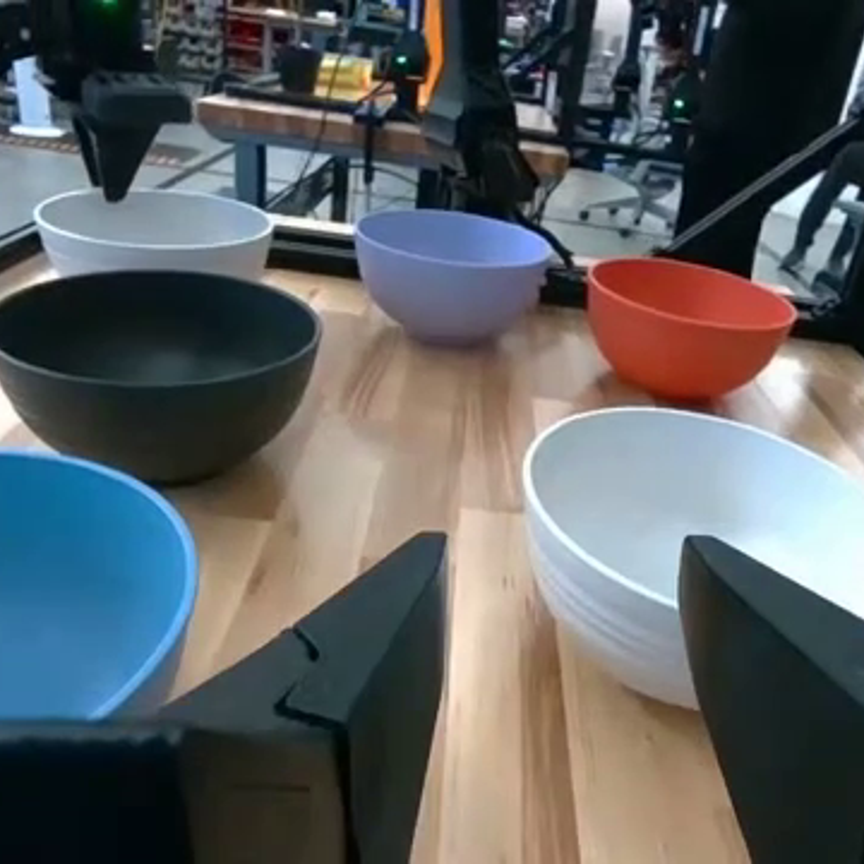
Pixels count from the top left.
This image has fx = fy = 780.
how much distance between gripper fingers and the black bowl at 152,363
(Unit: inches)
Around 14.7 inches, I'd say.
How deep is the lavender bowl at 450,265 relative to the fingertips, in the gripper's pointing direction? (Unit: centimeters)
About 42.5 centimeters.
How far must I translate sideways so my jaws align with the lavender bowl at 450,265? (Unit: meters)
Roughly 0.049 meters to the left for the lavender bowl at 450,265.
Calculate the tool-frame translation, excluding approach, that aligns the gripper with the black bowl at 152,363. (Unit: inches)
The in-plane displacement from the gripper axis to the black bowl at 152,363 amounts to 8.0 inches to the left and 1.9 inches down.
